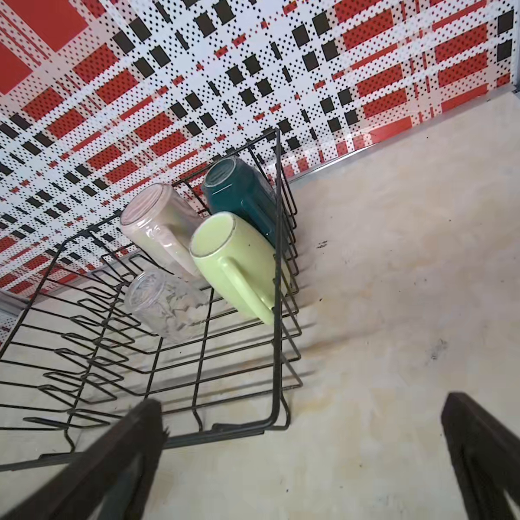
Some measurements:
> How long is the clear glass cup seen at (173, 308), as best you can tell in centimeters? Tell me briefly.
Around 11.0 centimeters long.
